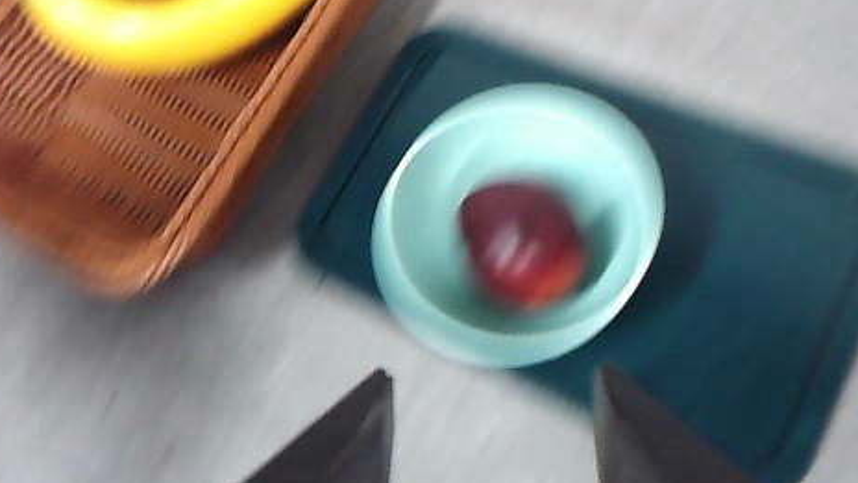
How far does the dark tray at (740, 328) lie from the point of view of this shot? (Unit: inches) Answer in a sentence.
Measured from the camera, the dark tray at (740, 328) is 14.6 inches away.
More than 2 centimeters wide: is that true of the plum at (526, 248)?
yes
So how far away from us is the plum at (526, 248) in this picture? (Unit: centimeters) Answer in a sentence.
The plum at (526, 248) lies at roughly 34.6 centimeters from the camera.
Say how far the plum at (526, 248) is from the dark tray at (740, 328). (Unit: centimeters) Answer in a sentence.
Measured in 3D, the distance from the plum at (526, 248) to the dark tray at (740, 328) is 10.6 centimeters.
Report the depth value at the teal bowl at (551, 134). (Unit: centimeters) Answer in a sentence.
Seen from the camera, the teal bowl at (551, 134) lies at a depth of 38.9 centimeters.
